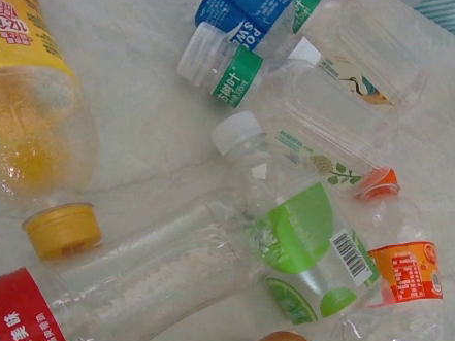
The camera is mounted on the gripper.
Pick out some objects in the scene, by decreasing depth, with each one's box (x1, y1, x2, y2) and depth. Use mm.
- clear bottle orange label: [369, 241, 443, 307]; 280 mm
- clear plastic bottle: [177, 23, 395, 194]; 273 mm
- clear bottle green label: [213, 46, 263, 107]; 266 mm
- clear bottle green label: [250, 182, 380, 325]; 239 mm

